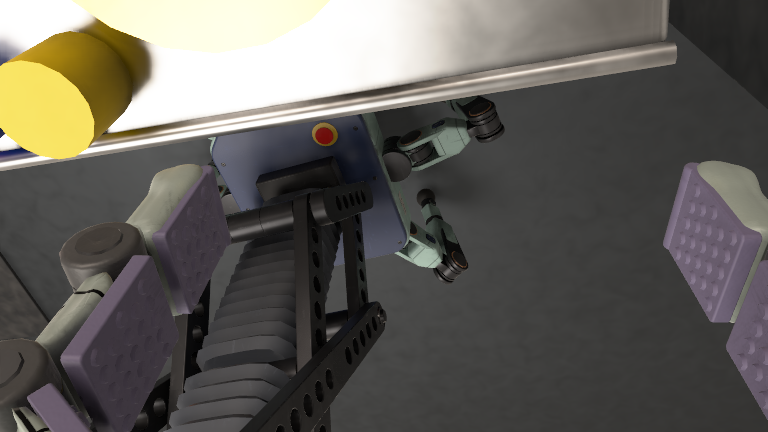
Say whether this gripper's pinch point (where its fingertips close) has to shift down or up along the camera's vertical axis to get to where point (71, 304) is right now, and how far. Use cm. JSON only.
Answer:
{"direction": "down", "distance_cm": 1.9}

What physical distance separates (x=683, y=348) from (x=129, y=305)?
1.893 metres

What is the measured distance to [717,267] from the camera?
0.371 ft

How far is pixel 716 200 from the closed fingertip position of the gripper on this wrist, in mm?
58

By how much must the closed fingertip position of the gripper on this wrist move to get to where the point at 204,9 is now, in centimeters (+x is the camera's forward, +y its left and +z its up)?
(11.5, 9.2, 8.7)

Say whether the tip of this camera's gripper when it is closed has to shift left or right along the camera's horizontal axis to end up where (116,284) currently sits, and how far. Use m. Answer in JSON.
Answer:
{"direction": "left", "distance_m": 0.061}

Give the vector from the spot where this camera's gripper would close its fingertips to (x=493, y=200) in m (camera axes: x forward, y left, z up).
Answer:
(1.326, -0.262, 0.036)

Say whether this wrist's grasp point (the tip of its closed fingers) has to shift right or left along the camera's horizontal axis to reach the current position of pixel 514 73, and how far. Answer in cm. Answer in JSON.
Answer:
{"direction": "right", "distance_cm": 7.2}

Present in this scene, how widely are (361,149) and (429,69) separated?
68.4 cm

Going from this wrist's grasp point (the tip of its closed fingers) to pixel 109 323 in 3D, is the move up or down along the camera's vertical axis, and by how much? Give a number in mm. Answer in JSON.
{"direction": "down", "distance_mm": 21}

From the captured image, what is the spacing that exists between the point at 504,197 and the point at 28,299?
56.81 inches

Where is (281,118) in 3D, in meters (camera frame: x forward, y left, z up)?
(0.412, 0.073, 0.069)

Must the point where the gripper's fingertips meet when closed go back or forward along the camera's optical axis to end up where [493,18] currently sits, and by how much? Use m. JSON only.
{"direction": "forward", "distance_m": 0.235}

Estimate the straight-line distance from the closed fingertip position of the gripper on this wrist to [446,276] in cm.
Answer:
115.6

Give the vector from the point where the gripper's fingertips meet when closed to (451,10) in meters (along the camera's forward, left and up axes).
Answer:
(0.234, -0.030, 0.129)

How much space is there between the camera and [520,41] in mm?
382

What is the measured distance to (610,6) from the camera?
366 millimetres

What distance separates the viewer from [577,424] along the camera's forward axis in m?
1.941

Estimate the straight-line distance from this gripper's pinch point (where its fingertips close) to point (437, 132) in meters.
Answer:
0.961

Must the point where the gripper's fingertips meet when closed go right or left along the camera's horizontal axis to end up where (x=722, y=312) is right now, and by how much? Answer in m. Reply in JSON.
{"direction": "right", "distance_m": 0.054}
